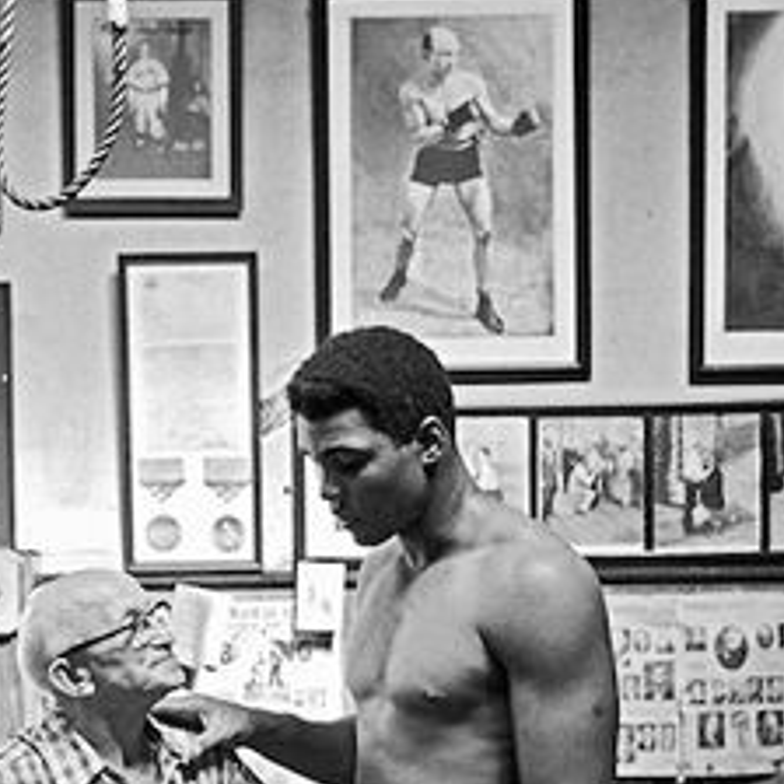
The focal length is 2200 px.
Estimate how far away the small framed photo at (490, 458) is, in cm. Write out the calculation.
Edge pixels: (523, 415), (523, 516)
True size ~ 17.7 cm
Size in pixels = 516 - 415 = 101 px
Distance from the camera = focal length * true size / size in pixels = 2200 * 17.7 / 101 = 385.5 cm
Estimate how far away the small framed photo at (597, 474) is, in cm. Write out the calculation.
Edge pixels: (590, 412), (590, 553)
True size ~ 24.7 cm
Size in pixels = 553 - 412 = 141 px
Distance from the camera = focal length * true size / size in pixels = 2200 * 24.7 / 141 = 385.4 cm
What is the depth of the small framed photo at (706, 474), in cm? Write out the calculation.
Edge pixels: (706, 411), (706, 554)
True size ~ 25.0 cm
Size in pixels = 554 - 411 = 143 px
Distance from the camera = focal length * true size / size in pixels = 2200 * 25.0 / 143 = 384.6 cm
